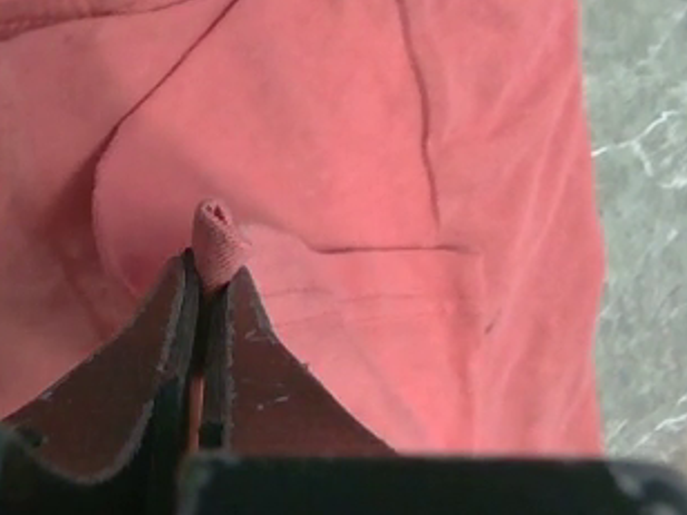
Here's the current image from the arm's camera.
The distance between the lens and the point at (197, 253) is 14.1 centimeters.
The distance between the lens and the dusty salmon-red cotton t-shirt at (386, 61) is 23.5 centimeters.
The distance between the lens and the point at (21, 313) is 18.5 centimeters.
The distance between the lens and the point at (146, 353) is 10.0 centimeters.
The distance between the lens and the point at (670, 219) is 42.7 centimeters.
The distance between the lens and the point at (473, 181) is 27.6 centimeters.
